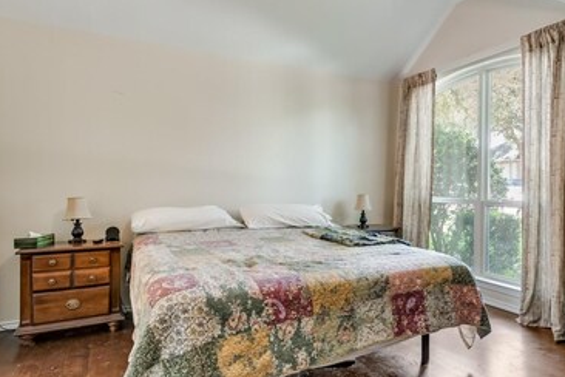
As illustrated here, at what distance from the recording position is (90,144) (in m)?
3.71

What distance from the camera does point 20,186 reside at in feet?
11.6

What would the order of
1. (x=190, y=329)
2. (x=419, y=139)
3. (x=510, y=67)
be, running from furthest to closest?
(x=419, y=139) → (x=510, y=67) → (x=190, y=329)

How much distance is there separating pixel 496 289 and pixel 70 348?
3.58m

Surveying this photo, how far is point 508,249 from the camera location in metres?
3.61

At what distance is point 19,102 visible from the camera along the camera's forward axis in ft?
11.5

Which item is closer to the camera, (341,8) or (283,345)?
(283,345)

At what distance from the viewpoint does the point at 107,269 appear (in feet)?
11.0

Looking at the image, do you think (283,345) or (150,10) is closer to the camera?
(283,345)

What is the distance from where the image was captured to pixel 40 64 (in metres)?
3.57

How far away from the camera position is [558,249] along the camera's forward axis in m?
2.81

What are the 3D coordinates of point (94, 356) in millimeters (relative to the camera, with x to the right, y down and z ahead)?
(-1224, 1114, 2901)

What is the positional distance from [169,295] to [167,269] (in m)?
0.41

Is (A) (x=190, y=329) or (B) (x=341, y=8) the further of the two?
(B) (x=341, y=8)

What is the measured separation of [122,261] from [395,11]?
3.54 meters

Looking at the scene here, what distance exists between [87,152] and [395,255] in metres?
2.80

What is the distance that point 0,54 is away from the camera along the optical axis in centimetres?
347

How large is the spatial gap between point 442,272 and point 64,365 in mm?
2439

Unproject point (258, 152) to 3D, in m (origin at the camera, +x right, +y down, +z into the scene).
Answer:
(-0.22, -0.39, 4.28)

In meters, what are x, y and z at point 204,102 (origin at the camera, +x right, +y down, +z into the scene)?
(-0.74, -0.86, 4.06)

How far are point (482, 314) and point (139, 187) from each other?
3044 mm

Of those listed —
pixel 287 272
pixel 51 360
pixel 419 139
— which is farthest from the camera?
pixel 419 139

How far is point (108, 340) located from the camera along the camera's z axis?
3.17 metres
